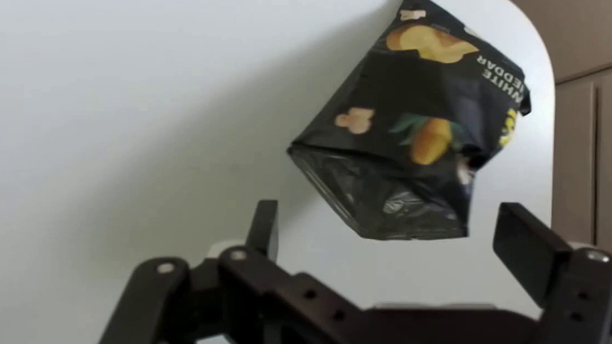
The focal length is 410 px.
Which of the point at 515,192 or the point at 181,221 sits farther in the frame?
the point at 515,192

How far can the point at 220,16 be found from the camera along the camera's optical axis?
0.862 ft

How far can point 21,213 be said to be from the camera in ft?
0.745

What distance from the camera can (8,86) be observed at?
0.745 feet

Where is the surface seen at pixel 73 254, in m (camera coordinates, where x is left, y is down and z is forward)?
(0.134, 0.048, 0.234)

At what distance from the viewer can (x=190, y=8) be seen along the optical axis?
0.845ft

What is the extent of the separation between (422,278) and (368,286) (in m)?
0.043

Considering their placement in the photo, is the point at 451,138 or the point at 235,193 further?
the point at 235,193

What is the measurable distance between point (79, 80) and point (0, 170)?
65 mm

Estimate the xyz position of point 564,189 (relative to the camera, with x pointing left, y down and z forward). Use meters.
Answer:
(-0.466, 0.031, 0.728)

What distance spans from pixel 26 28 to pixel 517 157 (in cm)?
34.8

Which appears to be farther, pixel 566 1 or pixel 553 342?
pixel 566 1

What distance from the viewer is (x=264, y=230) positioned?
0.430 ft

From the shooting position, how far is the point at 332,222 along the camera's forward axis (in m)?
0.280

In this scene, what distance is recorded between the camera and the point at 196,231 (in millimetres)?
255

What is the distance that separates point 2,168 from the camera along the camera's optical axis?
225 mm

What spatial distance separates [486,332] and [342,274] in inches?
7.76

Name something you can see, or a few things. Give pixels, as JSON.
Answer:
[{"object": "bag", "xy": [412, 102]}]
